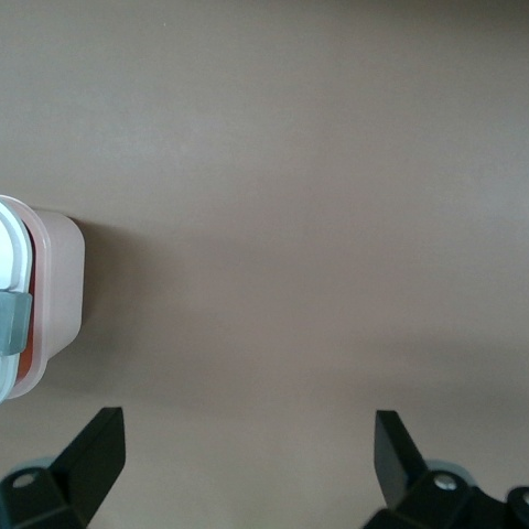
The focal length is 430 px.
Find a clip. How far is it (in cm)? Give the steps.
Location: (7, 321)
Endpoints: (4, 355), (12, 291)
Size in the image = sqrt((12 - 4)^2 + (355 - 291)^2) = 64 px
Real size: about 7.0 cm
Depth = focal length * real size / size in the image = 430 * 7.0 / 64 = 47.0 cm
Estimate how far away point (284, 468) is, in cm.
63.6
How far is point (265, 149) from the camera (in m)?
0.58
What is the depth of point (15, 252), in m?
0.46
